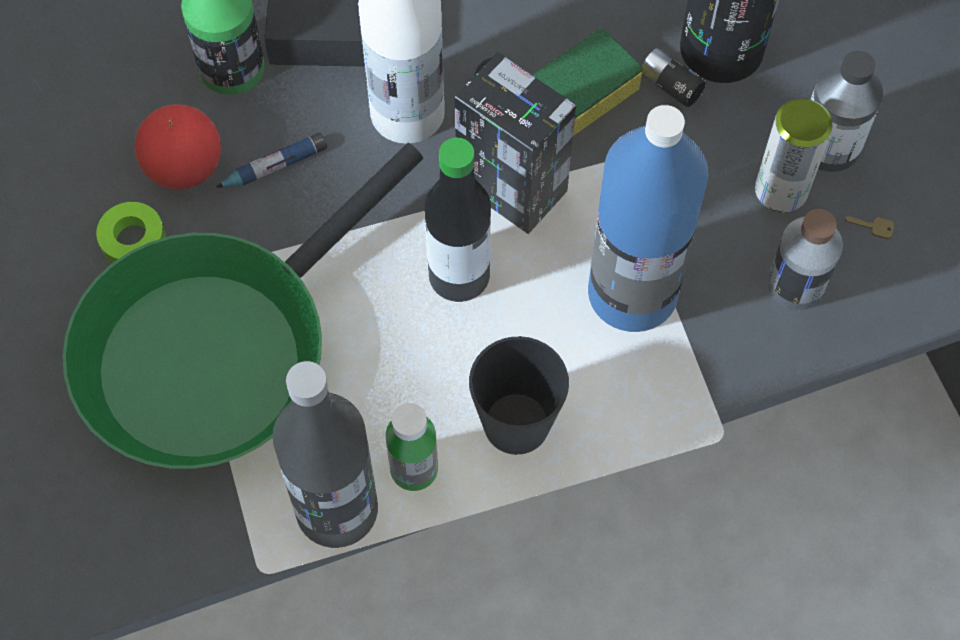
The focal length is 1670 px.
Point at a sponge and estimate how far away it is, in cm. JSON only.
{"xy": [593, 76], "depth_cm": 167.9}
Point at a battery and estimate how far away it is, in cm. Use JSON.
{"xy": [673, 77], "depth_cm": 168.8}
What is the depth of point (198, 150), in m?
1.611
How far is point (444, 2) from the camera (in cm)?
176.4
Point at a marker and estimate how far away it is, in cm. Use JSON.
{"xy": [276, 161], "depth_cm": 166.2}
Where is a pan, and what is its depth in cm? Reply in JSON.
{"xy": [202, 338], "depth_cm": 159.4}
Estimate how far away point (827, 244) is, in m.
1.521
